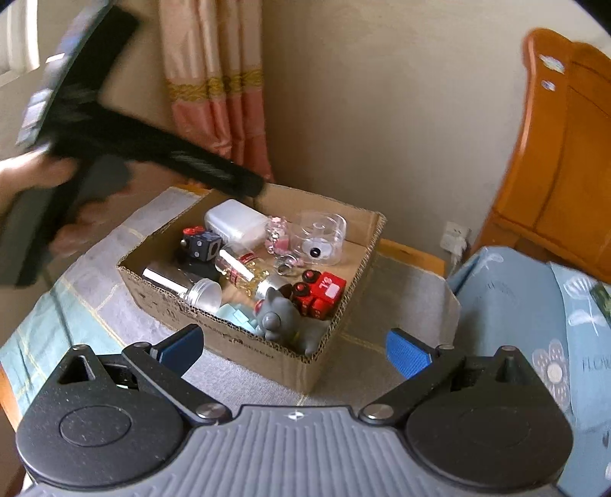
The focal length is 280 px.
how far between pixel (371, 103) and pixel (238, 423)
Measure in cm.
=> About 88.5 centimeters, straight-line.
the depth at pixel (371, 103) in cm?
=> 73.5 centimeters or so.
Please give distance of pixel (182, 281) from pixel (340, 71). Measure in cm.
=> approx 76.6 centimeters
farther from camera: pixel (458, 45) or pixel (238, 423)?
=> Pixel (458, 45), it's more distant.
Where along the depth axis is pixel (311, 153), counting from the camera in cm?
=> Its depth is about 94.4 centimeters.
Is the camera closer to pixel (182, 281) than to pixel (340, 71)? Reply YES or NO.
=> YES
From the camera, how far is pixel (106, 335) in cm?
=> It's 30.8 centimeters away.
